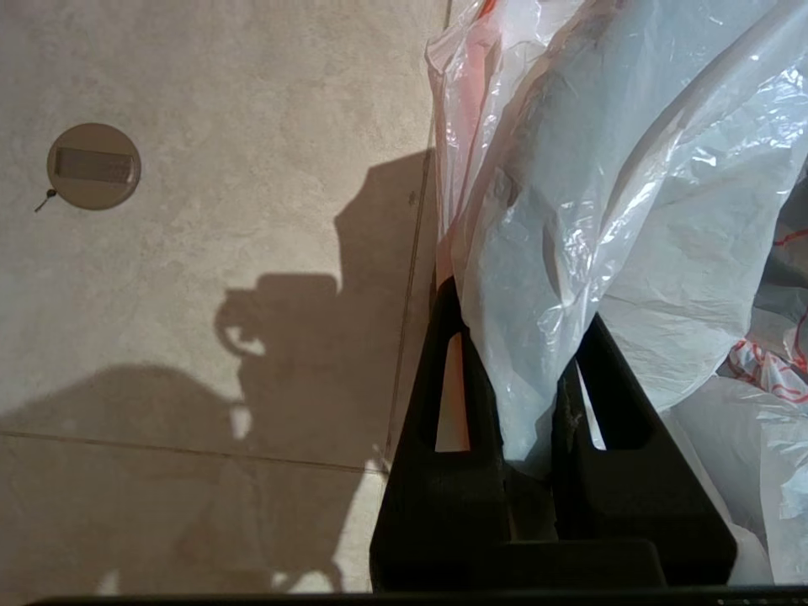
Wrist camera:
Input: To grasp the round drain cover at (x=93, y=158), what opening width is needed?
A) 275 millimetres
B) 28 millimetres
C) 129 millimetres
D) 60 millimetres
Output: D
